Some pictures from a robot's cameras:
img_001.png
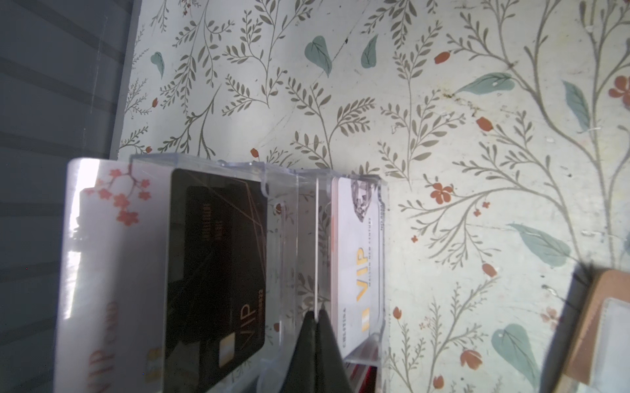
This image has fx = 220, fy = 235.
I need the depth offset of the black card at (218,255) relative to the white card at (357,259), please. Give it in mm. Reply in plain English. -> That's about -24 mm.
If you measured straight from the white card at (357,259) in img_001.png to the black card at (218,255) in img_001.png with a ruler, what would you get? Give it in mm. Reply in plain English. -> ~72 mm
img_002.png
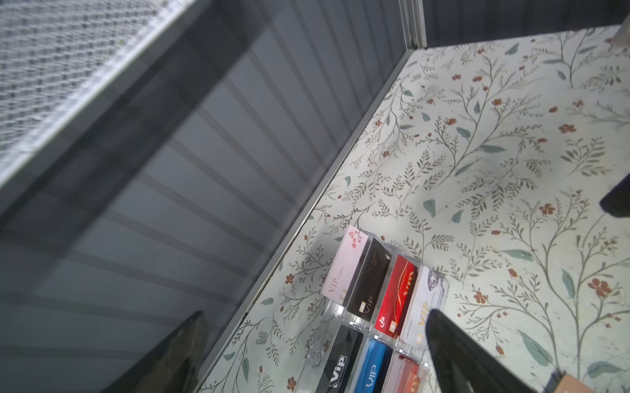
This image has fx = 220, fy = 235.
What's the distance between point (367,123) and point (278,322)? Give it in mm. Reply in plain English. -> Roughly 442 mm.
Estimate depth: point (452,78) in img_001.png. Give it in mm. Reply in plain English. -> The camera is 146 mm from point (452,78) in img_001.png.
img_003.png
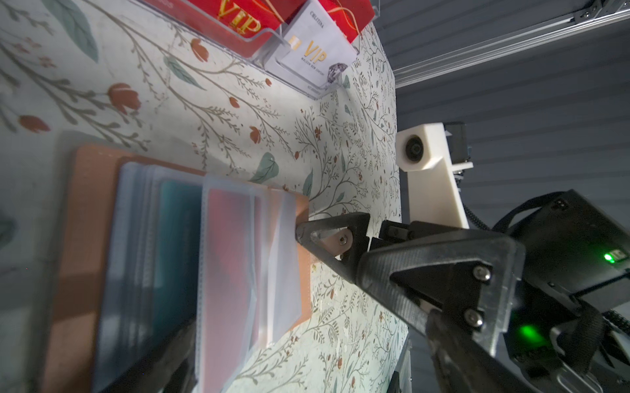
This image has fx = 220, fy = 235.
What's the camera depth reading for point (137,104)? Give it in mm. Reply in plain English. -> Roughly 101 mm.
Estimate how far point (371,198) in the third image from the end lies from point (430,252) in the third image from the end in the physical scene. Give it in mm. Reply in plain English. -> roughly 53 mm
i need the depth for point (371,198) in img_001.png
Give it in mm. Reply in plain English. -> Approximately 137 mm.
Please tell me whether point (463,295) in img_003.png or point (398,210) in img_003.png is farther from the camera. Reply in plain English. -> Point (398,210) in img_003.png, by depth.
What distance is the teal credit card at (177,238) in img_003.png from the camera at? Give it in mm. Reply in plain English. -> It's about 99 mm away.
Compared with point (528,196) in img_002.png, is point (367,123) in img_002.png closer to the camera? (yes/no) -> no
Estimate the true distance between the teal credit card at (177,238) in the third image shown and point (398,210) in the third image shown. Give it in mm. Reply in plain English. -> It's about 594 mm.
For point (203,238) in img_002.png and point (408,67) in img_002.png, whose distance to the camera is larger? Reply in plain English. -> The farther one is point (408,67) in img_002.png.
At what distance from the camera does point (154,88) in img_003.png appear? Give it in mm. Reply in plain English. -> About 108 mm from the camera.
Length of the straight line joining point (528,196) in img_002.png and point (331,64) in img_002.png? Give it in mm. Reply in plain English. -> Around 390 mm, point to point.
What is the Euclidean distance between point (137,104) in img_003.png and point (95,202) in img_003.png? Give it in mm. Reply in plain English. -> approx 46 mm
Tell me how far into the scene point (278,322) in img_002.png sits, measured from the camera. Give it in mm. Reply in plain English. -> That's 386 mm.
